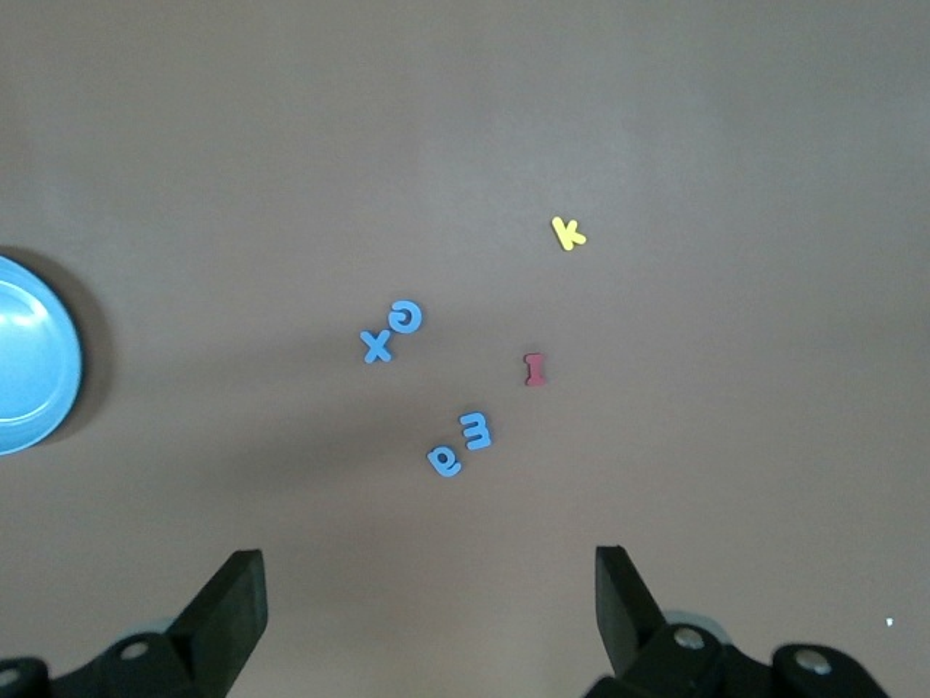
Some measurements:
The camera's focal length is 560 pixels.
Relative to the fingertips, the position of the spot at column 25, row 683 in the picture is lower.
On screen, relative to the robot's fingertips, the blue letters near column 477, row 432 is higher.
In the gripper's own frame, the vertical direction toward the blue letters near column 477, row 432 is down.
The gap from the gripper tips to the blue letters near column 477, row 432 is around 406 millimeters.
